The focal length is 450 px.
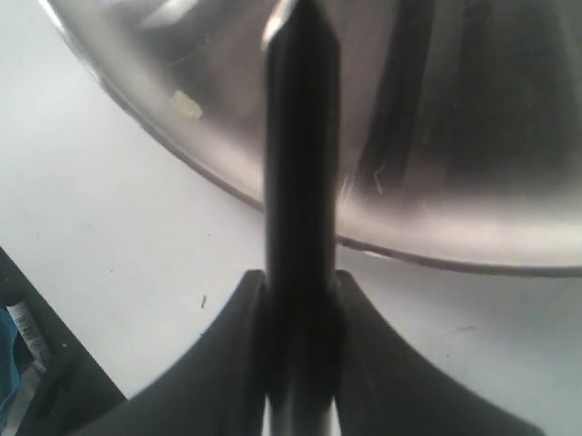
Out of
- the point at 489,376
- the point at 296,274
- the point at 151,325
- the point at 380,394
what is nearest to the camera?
the point at 380,394

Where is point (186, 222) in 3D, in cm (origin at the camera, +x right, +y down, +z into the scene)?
(-3.9, 0.2, 17.0)

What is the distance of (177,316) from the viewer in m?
0.192

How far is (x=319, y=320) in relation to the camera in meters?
0.105

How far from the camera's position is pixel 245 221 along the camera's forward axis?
159mm

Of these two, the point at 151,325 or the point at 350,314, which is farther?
the point at 151,325

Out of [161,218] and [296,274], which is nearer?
[296,274]

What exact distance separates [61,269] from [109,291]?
0.027 metres

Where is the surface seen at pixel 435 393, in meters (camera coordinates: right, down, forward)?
(0.021, 0.026, 0.069)

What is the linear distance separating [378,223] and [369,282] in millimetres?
23

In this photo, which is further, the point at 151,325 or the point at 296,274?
the point at 151,325

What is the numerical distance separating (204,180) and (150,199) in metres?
0.027

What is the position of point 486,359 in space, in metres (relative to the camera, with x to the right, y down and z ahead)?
(0.061, 0.044, 0.143)

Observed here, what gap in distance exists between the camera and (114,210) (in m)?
0.183

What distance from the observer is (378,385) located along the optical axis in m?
0.070

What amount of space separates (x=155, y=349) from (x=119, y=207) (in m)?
0.068

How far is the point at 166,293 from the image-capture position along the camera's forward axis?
7.46 inches

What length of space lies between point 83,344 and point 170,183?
11.0 centimetres

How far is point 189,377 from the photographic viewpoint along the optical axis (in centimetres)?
7.2

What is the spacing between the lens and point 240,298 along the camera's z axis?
101mm

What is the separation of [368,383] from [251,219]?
9.4 cm

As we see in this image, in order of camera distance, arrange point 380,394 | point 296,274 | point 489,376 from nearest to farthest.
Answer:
point 380,394
point 296,274
point 489,376

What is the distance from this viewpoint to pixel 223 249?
0.167 m
